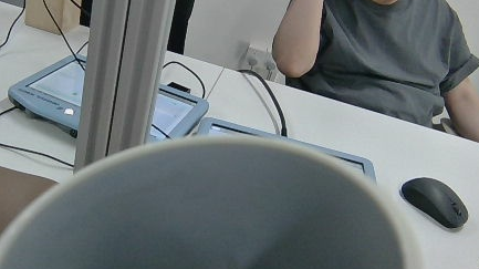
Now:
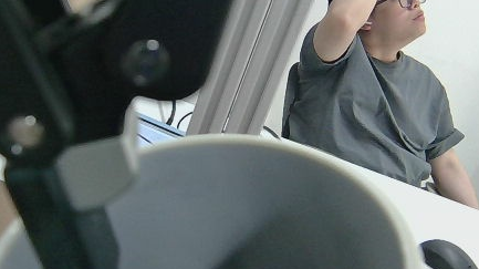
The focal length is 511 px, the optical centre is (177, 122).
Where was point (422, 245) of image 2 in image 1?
[405, 186]
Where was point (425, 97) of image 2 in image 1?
[432, 32]
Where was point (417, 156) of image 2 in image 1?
[428, 92]
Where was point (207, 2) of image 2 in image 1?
moved
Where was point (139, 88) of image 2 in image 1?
moved
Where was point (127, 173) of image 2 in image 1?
moved
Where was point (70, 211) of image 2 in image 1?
out of view
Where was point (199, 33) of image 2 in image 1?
moved
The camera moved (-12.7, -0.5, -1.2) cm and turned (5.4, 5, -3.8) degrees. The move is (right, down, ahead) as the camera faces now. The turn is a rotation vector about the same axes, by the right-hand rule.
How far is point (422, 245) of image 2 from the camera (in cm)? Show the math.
Same point in image 1: (405, 186)
Lens distortion: small
Corrected for the turn = (405, 186) rotated by (-5.4, -5, 3.8) degrees = (351, 246)
Shift in x = 351 - 422 = -71 px
Pixels from centre = 351 - 177 = 174 px
Depth = (focal length * move right - pixels from centre * move ahead) / shift = (511 * (-12.7) - 174 * (-1.2)) / (-71) = (-6489.7 - (-208.8)) / (-71) = -6280.9 / (-71) = 88.5 cm
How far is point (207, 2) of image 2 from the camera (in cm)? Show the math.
Same point in image 1: it moved, so can't triangulate
Depth ~ 6.9 cm
